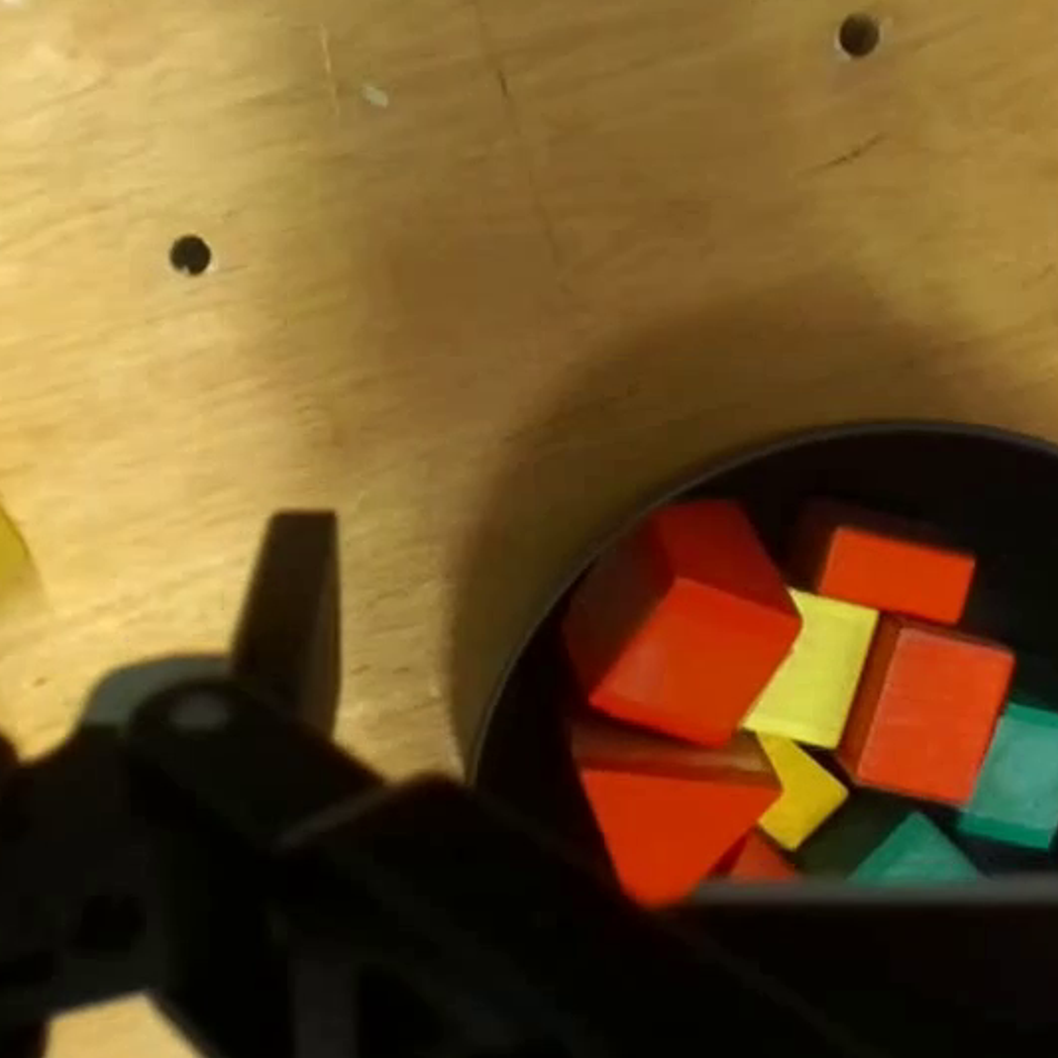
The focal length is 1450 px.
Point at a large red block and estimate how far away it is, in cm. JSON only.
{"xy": [684, 621], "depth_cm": 30.5}
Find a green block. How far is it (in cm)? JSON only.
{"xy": [1045, 740], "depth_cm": 32.5}
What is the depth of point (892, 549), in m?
0.314
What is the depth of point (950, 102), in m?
0.332
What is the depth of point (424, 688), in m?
0.353
